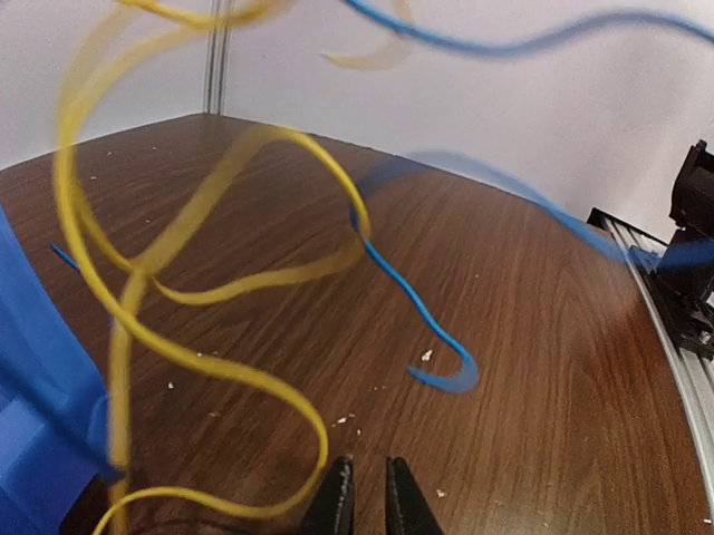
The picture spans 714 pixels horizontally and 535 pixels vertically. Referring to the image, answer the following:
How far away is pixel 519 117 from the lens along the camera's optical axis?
481 mm

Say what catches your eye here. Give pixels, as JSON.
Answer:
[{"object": "yellow strand", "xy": [167, 295]}]

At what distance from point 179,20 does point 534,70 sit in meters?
0.58

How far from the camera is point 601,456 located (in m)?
0.14

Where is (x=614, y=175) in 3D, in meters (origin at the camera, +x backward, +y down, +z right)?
(-0.461, -0.154, 0.368)

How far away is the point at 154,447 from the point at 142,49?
608mm

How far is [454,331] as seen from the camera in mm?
209

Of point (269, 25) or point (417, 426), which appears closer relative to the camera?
point (417, 426)

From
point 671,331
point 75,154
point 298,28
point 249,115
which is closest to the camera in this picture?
point 671,331

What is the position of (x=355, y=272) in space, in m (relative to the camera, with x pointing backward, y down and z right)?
(-0.243, -0.004, -0.007)

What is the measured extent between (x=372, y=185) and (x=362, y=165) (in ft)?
0.24

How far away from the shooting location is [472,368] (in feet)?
0.61

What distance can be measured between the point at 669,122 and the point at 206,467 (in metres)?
0.64

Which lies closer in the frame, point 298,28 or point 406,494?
point 406,494

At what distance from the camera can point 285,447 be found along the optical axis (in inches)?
5.19

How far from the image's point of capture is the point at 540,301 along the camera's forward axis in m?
0.26

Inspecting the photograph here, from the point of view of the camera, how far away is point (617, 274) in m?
0.33

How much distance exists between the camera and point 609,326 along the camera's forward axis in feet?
0.80
